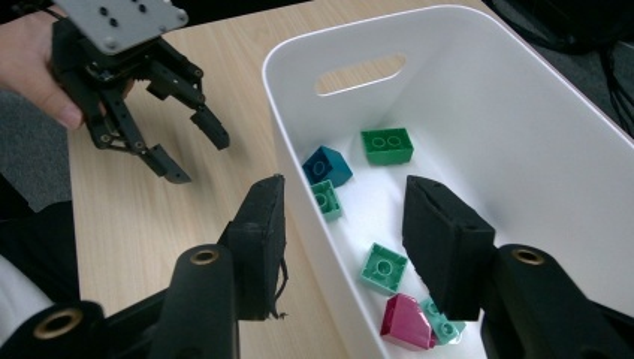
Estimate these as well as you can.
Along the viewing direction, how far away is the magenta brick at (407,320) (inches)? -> 9.2
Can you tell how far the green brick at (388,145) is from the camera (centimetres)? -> 32.4
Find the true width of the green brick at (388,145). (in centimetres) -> 4.6
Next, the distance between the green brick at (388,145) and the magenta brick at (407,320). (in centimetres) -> 16.3
